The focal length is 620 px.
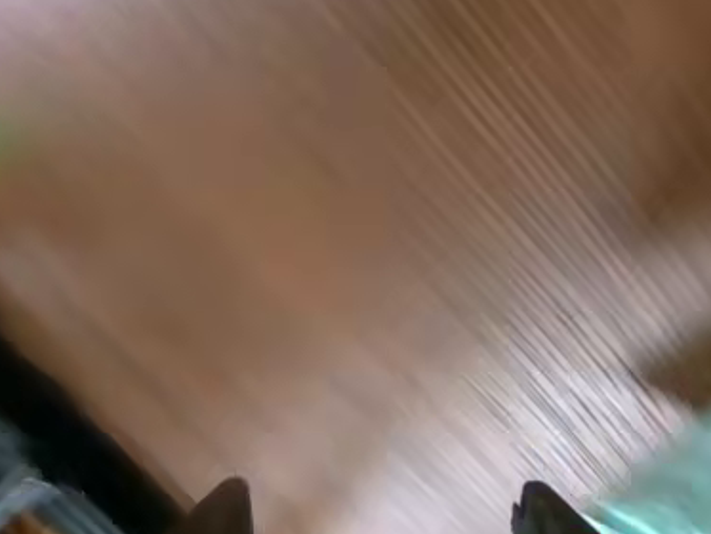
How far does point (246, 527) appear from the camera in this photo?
9.4cm

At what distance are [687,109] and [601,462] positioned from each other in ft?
0.25

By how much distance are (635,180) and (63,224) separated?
0.16 metres

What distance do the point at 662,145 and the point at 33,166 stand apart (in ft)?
0.55

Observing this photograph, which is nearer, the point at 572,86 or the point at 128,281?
the point at 572,86

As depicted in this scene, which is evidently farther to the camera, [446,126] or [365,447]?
[365,447]

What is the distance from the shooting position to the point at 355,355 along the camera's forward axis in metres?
0.15

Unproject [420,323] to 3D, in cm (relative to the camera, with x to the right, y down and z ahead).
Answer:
(1.4, 1.3, 13.6)

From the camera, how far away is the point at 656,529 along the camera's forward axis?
13.1 cm

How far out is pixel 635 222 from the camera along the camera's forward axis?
3.98 inches

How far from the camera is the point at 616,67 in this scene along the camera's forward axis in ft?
0.30

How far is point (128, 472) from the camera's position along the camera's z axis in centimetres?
26.1

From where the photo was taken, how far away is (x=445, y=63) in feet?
0.34

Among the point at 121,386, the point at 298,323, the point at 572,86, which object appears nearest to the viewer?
the point at 572,86

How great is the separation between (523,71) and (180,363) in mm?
142

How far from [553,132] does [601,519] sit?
0.09 meters

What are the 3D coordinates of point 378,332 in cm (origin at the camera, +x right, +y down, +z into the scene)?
(0.6, 1.5, 14.5)

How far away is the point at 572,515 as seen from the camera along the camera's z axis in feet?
0.25

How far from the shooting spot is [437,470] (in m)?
0.16

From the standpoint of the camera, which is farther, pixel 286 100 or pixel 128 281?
pixel 128 281

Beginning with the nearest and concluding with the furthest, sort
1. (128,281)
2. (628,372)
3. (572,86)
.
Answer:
(572,86) → (628,372) → (128,281)

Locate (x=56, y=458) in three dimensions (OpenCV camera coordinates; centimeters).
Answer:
(-12.7, 8.2, 26.4)

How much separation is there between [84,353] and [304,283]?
11.7cm
